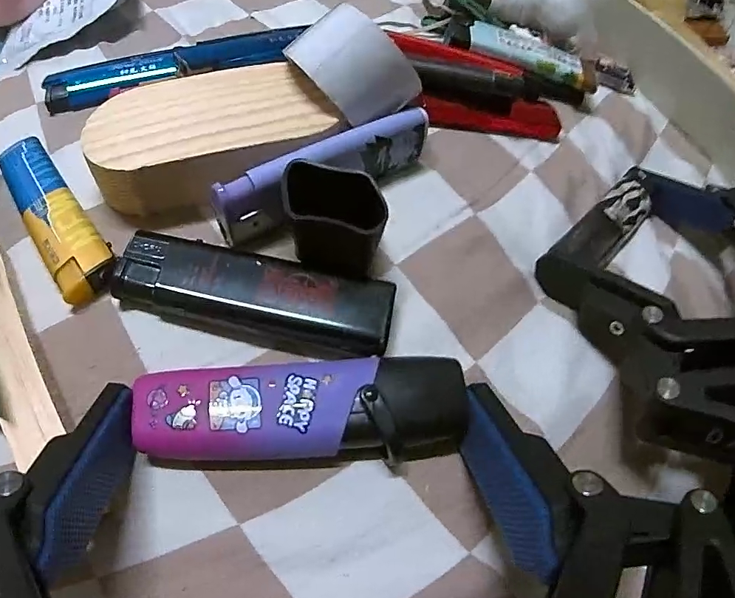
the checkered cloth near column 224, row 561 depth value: 9 cm.
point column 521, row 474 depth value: 8 cm.
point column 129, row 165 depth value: 12 cm.
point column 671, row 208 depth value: 17 cm.
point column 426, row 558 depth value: 10 cm.
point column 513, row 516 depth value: 8 cm.
